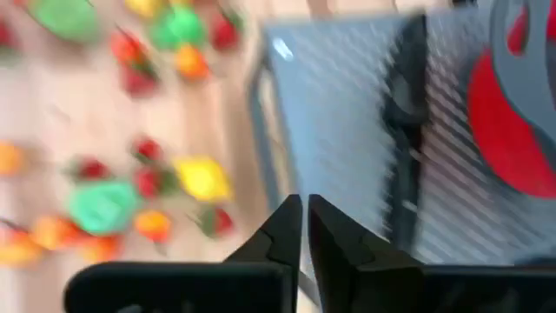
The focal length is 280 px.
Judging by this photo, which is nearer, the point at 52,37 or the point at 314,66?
the point at 314,66

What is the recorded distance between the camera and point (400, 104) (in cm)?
20.5

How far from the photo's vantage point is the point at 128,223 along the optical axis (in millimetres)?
295

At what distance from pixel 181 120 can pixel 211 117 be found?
3.4 centimetres

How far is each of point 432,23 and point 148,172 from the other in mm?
292

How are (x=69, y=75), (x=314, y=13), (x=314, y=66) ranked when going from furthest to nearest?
(x=314, y=13) > (x=69, y=75) > (x=314, y=66)

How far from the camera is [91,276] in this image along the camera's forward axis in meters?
0.04

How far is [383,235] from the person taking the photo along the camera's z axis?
0.668ft

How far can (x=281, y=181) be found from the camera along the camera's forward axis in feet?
1.09

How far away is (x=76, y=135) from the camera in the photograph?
0.964 feet

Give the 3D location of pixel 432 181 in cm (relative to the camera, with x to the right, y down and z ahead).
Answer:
(11.4, 1.7, 21.0)

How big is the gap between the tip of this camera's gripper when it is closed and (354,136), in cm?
11.5

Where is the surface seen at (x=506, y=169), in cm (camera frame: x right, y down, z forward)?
(16.7, 0.8, 20.5)

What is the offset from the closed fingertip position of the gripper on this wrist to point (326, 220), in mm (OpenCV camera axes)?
(3, -1, -29)

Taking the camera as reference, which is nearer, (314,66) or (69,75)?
(314,66)

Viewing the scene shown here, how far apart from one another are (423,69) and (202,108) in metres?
0.23

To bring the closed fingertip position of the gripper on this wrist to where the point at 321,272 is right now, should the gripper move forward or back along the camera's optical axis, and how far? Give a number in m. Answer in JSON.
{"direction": "back", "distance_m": 0.025}

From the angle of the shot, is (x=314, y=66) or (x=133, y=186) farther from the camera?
(x=133, y=186)

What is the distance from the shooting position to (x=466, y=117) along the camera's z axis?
0.22 meters

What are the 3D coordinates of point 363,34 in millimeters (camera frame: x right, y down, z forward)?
(66, -97, 220)

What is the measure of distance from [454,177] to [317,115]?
0.12 m

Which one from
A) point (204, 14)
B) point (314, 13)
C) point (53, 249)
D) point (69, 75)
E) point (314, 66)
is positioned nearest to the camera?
point (314, 66)

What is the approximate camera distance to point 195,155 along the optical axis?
0.32 metres

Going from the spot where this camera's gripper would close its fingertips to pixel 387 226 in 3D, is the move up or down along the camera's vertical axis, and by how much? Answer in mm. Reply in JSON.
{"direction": "down", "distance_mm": 30}

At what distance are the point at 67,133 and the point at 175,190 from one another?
12.6cm

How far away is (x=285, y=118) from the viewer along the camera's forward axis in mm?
201

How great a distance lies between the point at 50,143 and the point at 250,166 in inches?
8.15
